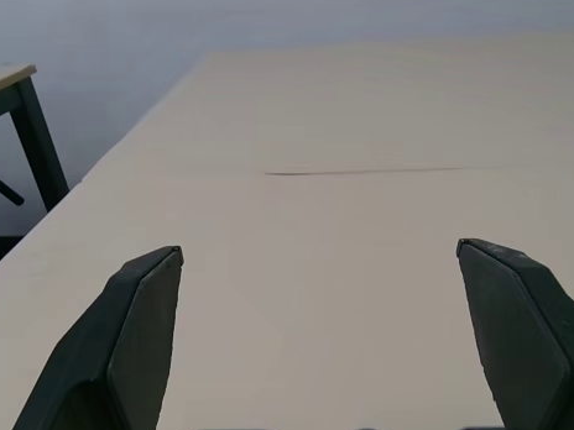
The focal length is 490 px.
viewer distance to point (15, 42) - 53.6 in.
point (111, 122) depth (from camera) - 56.7 in.
point (303, 198) depth estimate - 15.8 in.
